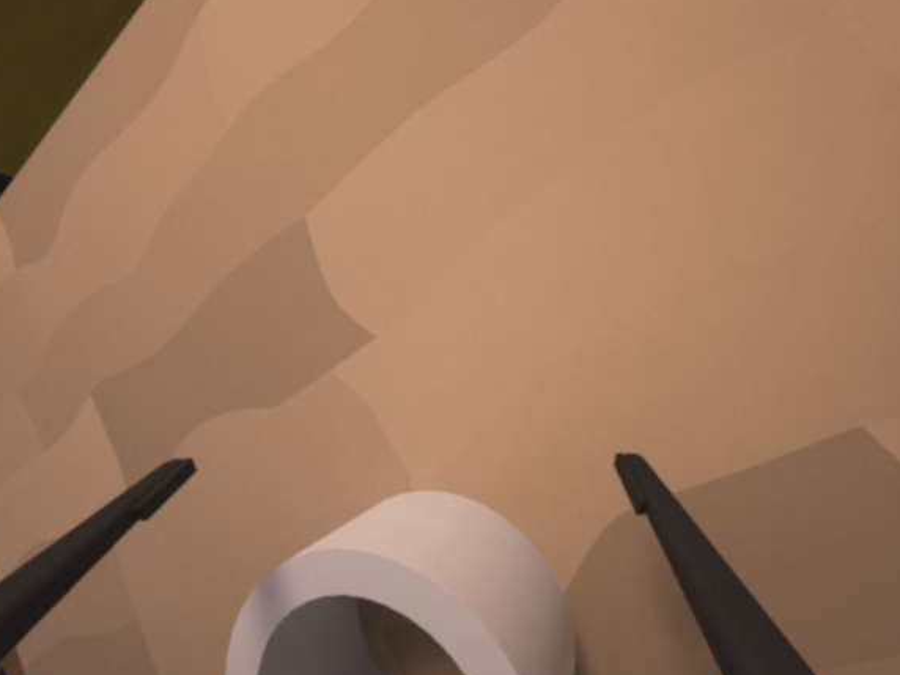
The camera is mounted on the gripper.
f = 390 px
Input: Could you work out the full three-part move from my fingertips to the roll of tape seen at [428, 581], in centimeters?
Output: Right: 0.7 cm / down: 2.6 cm / back: 1.4 cm
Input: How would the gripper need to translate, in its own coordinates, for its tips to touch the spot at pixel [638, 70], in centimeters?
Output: Right: 6.8 cm / up: 9.5 cm / forward: 7.2 cm
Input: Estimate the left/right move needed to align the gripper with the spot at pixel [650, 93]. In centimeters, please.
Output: Right: 7.2 cm
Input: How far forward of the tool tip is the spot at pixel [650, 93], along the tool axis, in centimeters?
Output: 6.8 cm
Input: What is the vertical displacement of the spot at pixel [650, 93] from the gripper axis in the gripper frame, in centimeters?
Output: Up: 8.9 cm
